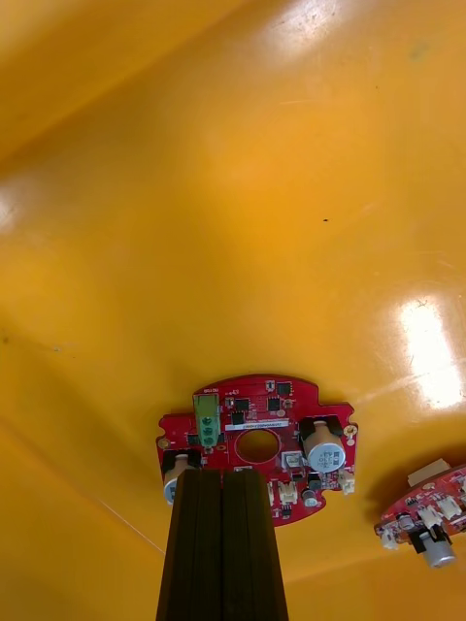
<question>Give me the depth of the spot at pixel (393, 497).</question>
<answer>The depth is 21.1 cm.</answer>
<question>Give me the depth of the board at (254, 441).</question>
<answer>The depth is 17.4 cm.</answer>
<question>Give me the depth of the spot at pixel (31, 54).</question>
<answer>The depth is 10.2 cm.</answer>
